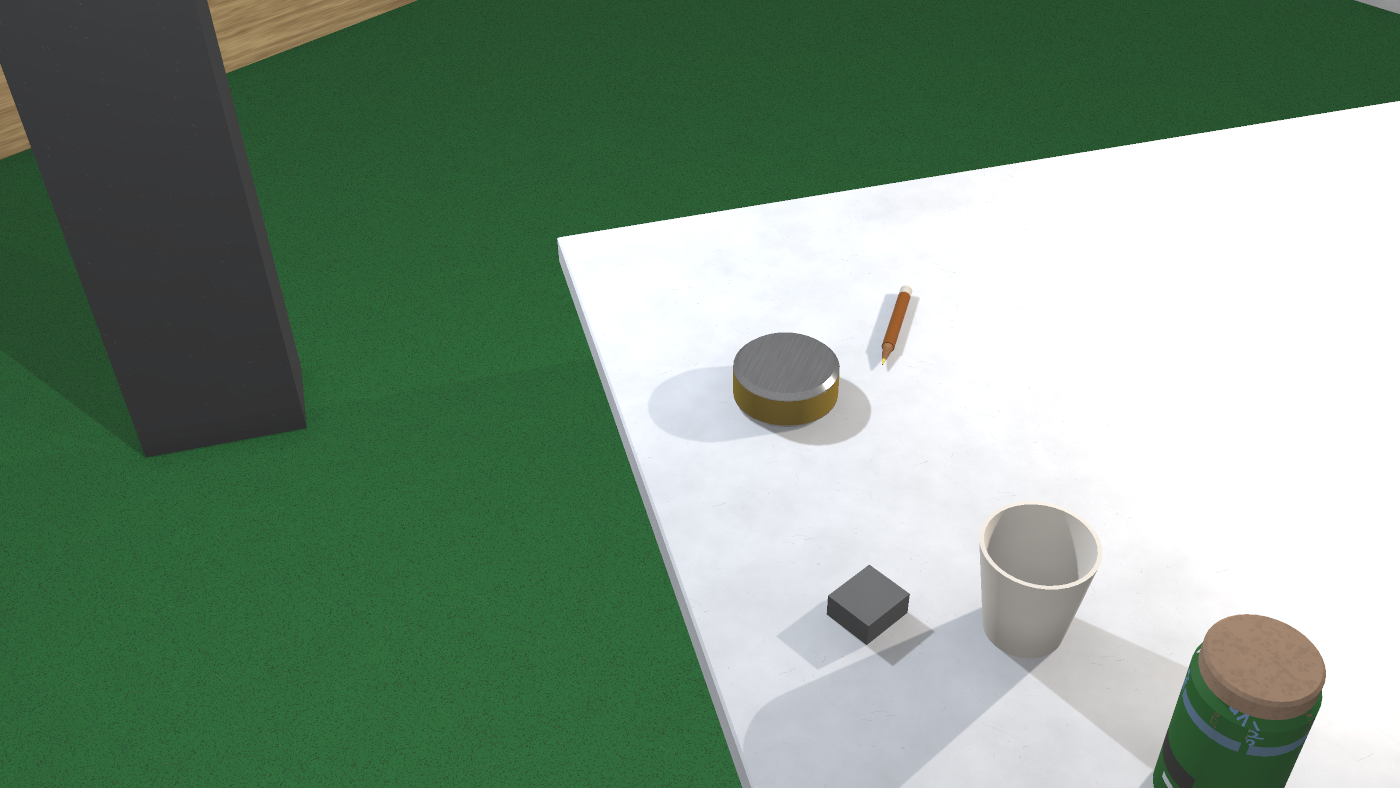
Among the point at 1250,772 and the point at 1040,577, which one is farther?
the point at 1040,577

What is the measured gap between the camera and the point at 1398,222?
1.309 metres

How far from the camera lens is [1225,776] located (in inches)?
30.42

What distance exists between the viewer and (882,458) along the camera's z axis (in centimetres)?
107.1

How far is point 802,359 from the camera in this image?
1109 mm

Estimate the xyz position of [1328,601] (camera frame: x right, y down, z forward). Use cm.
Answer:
(43.2, 14.3, 95.5)

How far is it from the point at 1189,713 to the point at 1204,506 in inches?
11.29

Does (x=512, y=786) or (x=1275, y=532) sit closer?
(x=1275, y=532)

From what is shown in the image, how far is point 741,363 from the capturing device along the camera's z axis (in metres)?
1.106

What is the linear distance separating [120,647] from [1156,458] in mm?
1398

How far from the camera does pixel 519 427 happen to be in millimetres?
2176

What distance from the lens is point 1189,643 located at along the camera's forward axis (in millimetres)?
929

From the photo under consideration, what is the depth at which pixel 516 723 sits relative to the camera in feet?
5.737

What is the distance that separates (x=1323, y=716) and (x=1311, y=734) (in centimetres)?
1.8

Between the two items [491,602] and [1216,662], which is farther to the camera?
[491,602]

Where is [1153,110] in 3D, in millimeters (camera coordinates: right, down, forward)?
(951, -594, 2914)

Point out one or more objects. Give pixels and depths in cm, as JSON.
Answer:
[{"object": "can", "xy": [786, 379], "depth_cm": 109.0}, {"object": "block", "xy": [868, 604], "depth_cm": 93.3}]

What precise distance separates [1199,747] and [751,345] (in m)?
0.483
